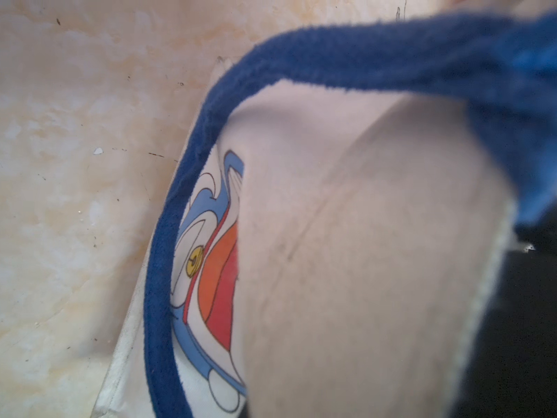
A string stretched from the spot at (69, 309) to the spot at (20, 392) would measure 3.0 inches.
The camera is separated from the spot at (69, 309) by 8.8 inches.
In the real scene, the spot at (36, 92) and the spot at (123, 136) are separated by 2.7 inches, point to point.
